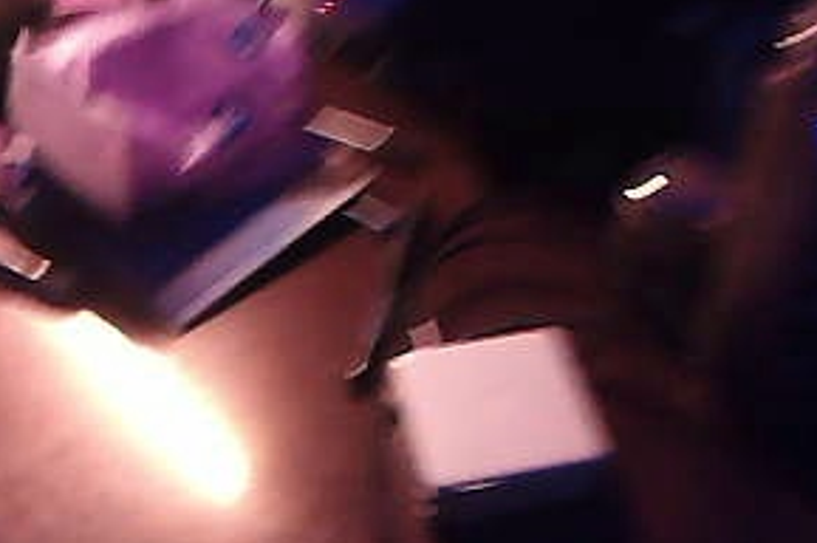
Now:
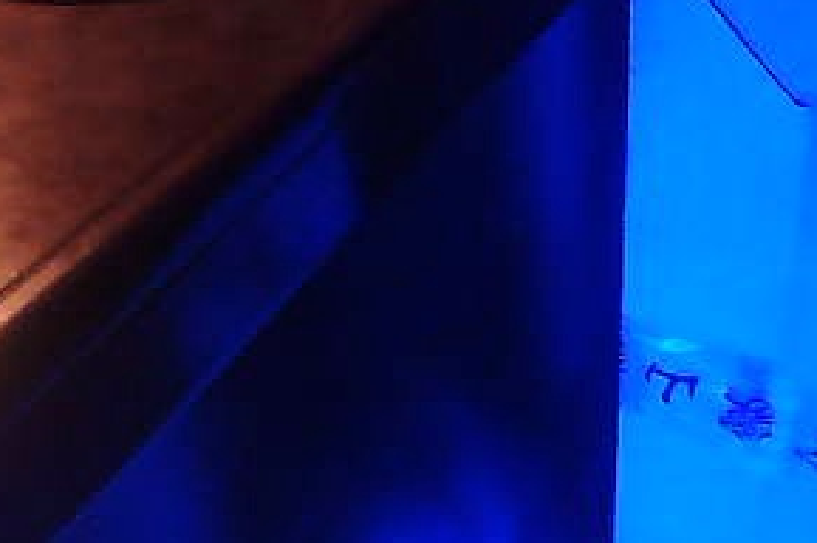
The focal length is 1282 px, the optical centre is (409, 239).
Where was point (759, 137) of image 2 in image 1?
out of view
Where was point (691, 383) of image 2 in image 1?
out of view
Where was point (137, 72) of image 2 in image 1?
out of view
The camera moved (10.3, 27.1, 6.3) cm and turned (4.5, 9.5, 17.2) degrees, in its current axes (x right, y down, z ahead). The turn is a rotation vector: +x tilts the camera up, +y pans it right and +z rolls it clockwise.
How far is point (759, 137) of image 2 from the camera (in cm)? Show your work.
Match in image 1: out of view, so can't triangulate
Estimated depth ≈ 39.9 cm
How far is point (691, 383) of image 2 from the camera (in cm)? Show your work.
Match in image 1: out of view, so can't triangulate
Estimated depth ≈ 47.3 cm
